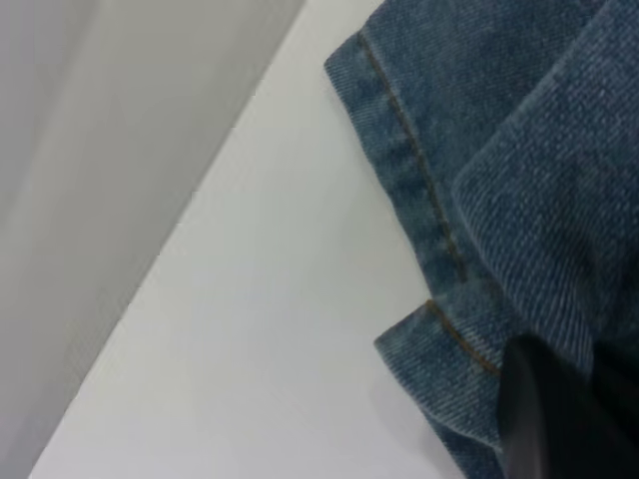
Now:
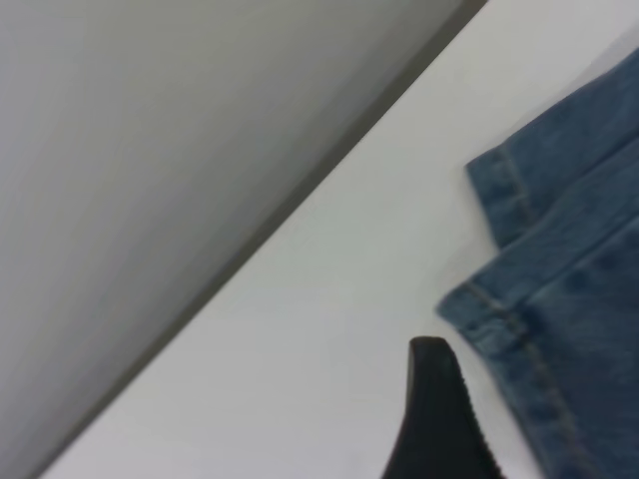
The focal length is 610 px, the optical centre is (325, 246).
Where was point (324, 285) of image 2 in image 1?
[255, 278]
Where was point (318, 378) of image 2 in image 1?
[265, 402]
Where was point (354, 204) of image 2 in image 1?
[274, 163]
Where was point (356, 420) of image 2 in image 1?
[322, 451]
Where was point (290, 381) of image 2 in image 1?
[231, 412]
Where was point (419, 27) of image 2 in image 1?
out of view
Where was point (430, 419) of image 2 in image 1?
on the gripper
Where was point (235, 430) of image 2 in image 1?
out of view
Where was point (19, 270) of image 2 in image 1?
out of view
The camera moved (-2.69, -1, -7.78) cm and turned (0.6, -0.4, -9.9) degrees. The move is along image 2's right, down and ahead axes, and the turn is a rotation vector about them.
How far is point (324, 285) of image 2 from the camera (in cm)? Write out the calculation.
Match in image 1: (255, 278)
Lens distortion: small
With the camera's turn undone = (255, 278) rotated by (-0.6, 0.4, 9.9) degrees = (254, 272)
Parallax in x = 254 − 324 = -70 px
Pixels from centre = 254 − 325 = -71 px
Depth = (focal length × move right − pixels from centre × move ahead) ÷ parallax = (610 × (-2.69) − (-71) × (-7.78)) ÷ (-70) = (-1640.9 − 552.38) ÷ (-70) = -2193.28 ÷ (-70) = 31.3 cm
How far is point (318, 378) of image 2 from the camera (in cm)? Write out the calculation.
Match in image 1: (265, 402)
Lens distortion: small
With the camera's turn undone = (265, 402) rotated by (-0.6, 0.4, 9.9) degrees = (243, 396)
Parallax in x = 243 − 318 = -75 px
Pixels from centre = 243 − 325 = -82 px
Depth = (focal length × move right − pixels from centre × move ahead) ÷ parallax = (610 × (-2.69) − (-82) × (-7.78)) ÷ (-75) = (-1640.9 − 637.96) ÷ (-75) = -2278.86 ÷ (-75) = 30.4 cm
